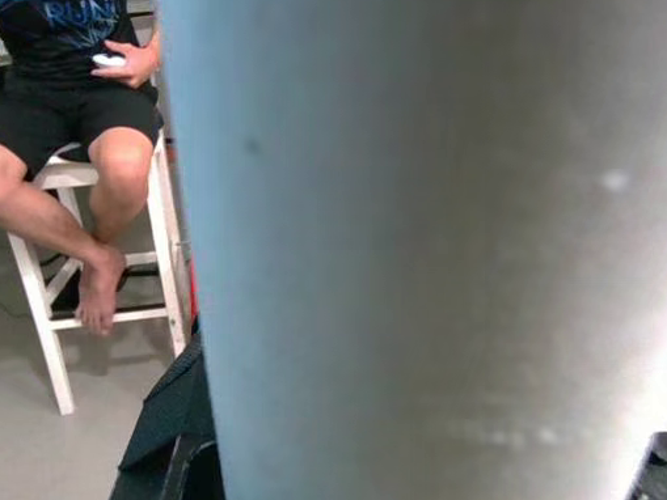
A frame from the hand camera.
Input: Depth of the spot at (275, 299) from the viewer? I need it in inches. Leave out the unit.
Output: 2.0
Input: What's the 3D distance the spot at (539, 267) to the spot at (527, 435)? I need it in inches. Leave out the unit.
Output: 0.7
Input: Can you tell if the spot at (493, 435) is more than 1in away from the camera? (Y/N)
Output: Y.
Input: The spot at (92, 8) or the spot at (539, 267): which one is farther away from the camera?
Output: spot at (92, 8)
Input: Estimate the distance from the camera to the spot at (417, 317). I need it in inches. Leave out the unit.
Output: 2.0
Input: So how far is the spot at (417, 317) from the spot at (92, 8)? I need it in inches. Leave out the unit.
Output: 54.9
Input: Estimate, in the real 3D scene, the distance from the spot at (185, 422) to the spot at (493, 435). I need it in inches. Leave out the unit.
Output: 1.5
